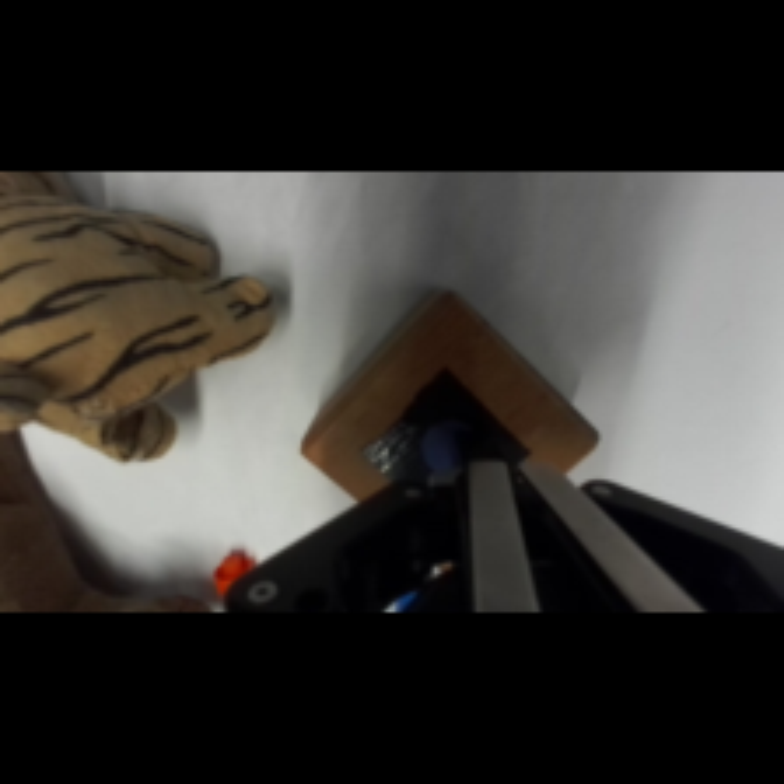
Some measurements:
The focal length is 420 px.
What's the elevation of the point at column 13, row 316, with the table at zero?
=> 2.9 inches
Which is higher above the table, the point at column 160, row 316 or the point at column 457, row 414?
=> the point at column 160, row 316
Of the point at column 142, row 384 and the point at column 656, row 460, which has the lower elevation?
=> the point at column 656, row 460
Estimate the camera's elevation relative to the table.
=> 7.7 inches
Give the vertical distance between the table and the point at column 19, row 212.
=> 2.2 inches
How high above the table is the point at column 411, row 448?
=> 1.5 inches
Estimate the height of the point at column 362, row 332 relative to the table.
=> 0.0 inches
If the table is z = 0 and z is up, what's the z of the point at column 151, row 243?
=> 1.5 inches
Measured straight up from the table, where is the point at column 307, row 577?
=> 4.9 inches
